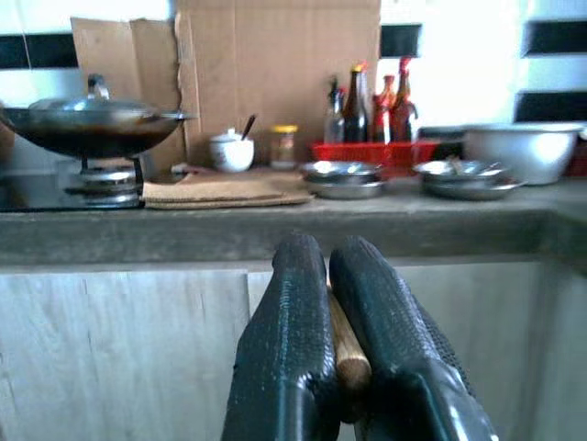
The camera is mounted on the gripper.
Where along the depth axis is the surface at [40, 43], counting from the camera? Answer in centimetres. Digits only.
100.6
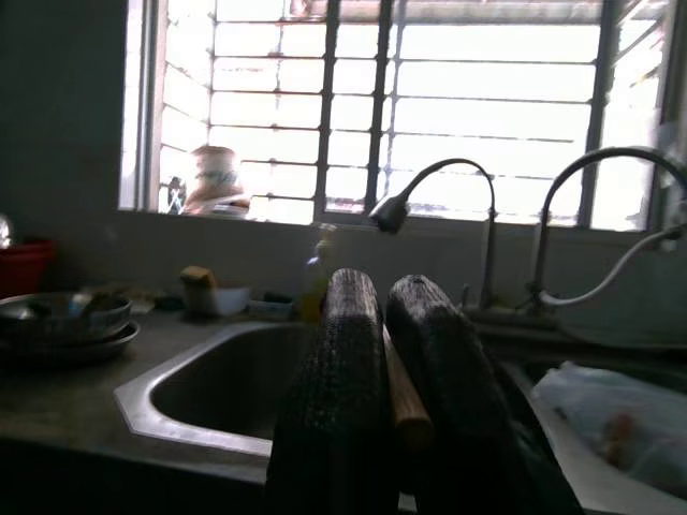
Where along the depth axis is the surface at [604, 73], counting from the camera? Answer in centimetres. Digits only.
96.3
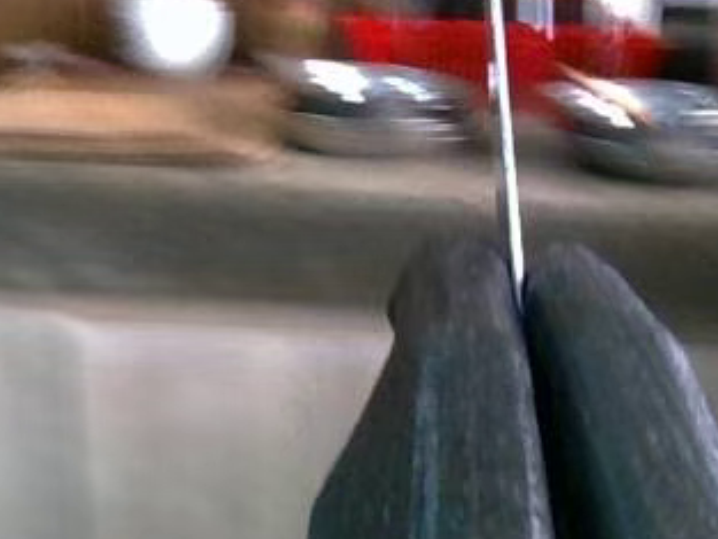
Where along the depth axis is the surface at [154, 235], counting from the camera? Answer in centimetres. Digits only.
57.9
